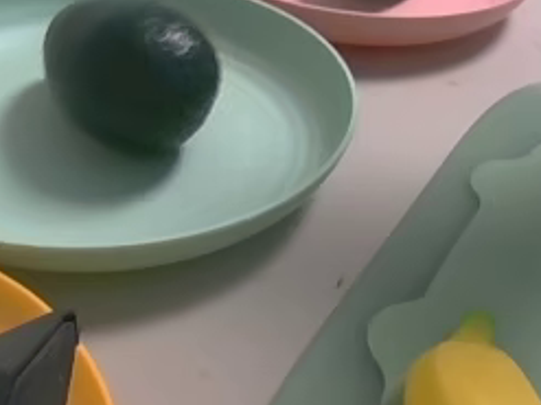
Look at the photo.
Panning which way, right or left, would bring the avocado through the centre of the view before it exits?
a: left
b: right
a: left
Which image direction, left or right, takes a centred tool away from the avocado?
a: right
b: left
a: right
